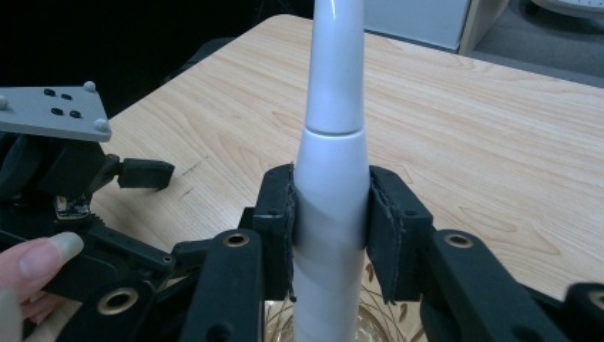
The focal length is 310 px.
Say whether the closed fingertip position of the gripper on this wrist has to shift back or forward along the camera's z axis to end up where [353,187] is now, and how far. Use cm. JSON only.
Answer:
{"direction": "back", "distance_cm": 2.7}

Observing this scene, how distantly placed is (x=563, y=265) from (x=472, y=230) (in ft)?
0.171

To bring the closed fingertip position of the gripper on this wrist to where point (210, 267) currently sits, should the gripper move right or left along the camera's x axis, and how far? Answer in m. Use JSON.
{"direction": "left", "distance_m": 0.027}

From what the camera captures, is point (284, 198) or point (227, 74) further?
point (227, 74)

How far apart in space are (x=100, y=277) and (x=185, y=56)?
1.425 m

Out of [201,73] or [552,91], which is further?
[201,73]

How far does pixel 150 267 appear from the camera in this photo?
6.84 inches

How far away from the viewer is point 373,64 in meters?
0.349

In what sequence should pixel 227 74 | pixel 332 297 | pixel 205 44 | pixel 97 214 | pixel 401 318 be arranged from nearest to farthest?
1. pixel 332 297
2. pixel 401 318
3. pixel 97 214
4. pixel 227 74
5. pixel 205 44

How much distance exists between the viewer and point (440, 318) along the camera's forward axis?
0.065 m

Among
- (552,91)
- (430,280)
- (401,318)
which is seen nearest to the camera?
(430,280)

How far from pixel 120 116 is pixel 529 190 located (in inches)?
15.88

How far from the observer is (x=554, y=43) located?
125.1cm

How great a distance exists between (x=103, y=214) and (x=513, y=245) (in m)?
0.314

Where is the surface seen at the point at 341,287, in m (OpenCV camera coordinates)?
(0.012, 0.036, 0.096)

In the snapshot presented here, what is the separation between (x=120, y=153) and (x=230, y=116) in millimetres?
116

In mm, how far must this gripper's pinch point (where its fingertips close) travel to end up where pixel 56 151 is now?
131

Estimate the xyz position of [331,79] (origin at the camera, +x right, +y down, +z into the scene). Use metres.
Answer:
(0.007, -0.023, 0.077)

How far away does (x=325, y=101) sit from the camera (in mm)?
79

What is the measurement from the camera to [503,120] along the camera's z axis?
269mm

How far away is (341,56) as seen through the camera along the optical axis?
0.247 ft

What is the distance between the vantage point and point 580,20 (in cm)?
132.3

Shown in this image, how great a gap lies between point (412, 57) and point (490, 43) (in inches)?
49.31

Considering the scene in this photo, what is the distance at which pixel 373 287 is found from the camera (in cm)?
19.0

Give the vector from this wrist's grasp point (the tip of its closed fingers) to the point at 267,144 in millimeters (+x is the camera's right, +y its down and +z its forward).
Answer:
(-41, -31, 177)

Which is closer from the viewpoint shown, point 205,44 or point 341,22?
point 341,22

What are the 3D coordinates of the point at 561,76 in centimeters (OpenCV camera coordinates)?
(95.0, -34.5, 112.1)
